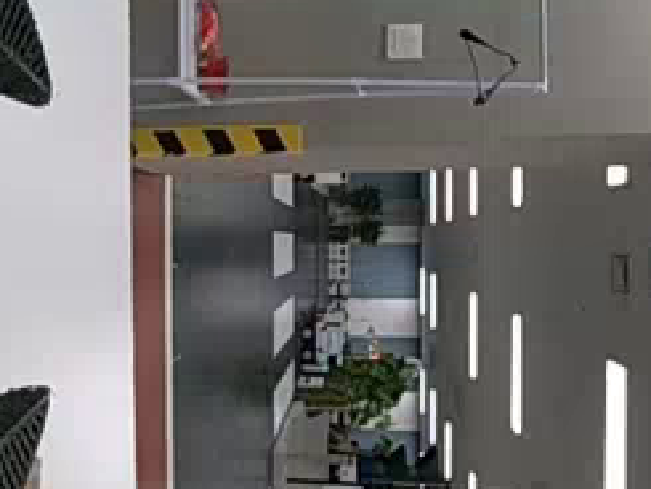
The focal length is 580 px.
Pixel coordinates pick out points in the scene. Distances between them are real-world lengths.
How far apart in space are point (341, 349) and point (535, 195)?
4240 millimetres

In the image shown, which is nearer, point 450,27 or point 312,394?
point 450,27

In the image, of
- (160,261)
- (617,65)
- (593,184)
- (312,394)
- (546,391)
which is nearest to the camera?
(617,65)

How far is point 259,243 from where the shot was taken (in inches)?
223.62

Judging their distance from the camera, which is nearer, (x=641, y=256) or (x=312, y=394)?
(x=641, y=256)

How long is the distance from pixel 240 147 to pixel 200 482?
2.423 m

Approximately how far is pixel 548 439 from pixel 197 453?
3.419 m

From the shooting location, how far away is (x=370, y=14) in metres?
2.068

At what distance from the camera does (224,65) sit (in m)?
1.988

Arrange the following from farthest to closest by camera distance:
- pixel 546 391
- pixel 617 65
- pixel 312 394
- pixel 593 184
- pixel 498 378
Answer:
pixel 312 394 > pixel 498 378 > pixel 546 391 > pixel 593 184 > pixel 617 65

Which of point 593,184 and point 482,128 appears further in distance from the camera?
point 593,184

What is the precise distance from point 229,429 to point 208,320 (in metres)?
1.069

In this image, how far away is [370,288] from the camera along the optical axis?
922.6 centimetres

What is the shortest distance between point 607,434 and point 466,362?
4.848 meters

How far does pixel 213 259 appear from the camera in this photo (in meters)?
3.967

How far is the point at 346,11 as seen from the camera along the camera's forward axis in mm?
2075

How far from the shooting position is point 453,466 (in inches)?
351.14

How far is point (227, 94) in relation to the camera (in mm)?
2078

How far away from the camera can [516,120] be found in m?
2.023

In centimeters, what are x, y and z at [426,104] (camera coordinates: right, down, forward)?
(34.7, -48.8, 204.7)

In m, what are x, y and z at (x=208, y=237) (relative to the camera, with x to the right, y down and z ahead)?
(-0.789, -0.045, 3.811)

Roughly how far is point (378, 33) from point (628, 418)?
3091mm

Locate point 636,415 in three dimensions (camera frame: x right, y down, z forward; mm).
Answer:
(1913, 1063, 3713)
